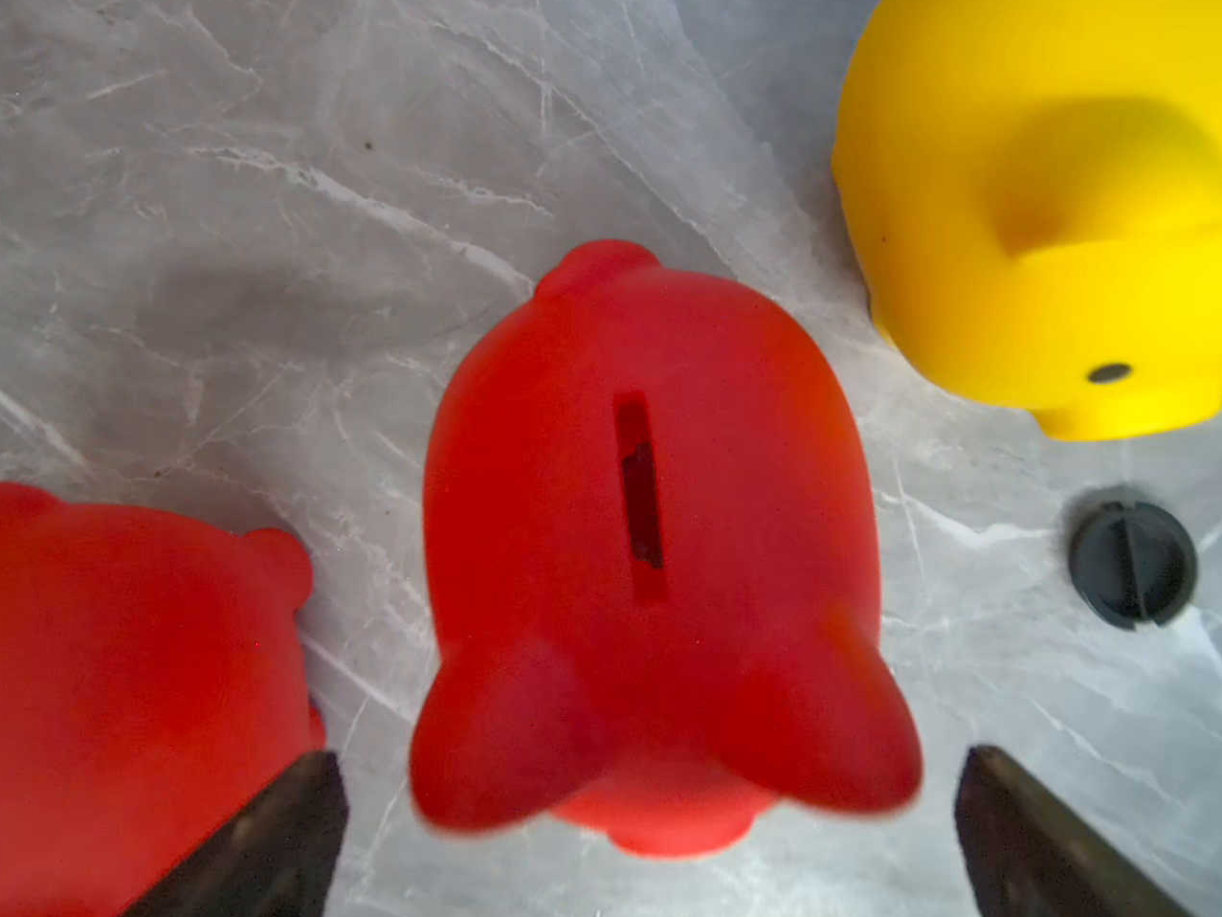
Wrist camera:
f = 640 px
Q1. How much jaw opening does the black plug require? Use a full sentence.
A1. The width across the black plug works out to 3.6 cm.

Q2. Work out which of the black plug and the red piggy bank is closer to the camera. Use a full sentence.
A2. Depth-wise, of the black plug and the red piggy bank, the nearer is the red piggy bank.

Q3. Find the distance between the red piggy bank @ [652, 553] and the black plug @ [1132, 563]. Use a full sentence.
A3. distance from the red piggy bank to the black plug is roughly 17.0 cm

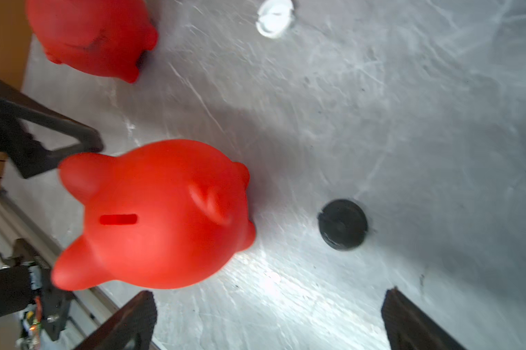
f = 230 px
Q4. How much jaw opening does the loose black plug require? Use a full sentence.
A4. The width across the loose black plug works out to 3.4 cm.

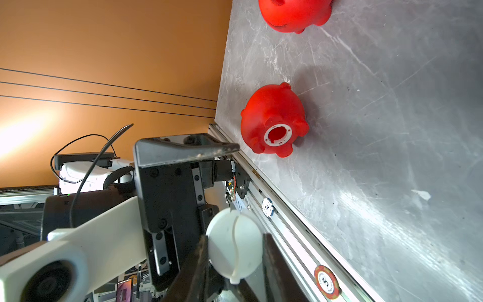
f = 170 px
Q5. How much jaw opening does the tipped red piggy bank require? Use a full sentence.
A5. The width across the tipped red piggy bank works out to 10.6 cm.

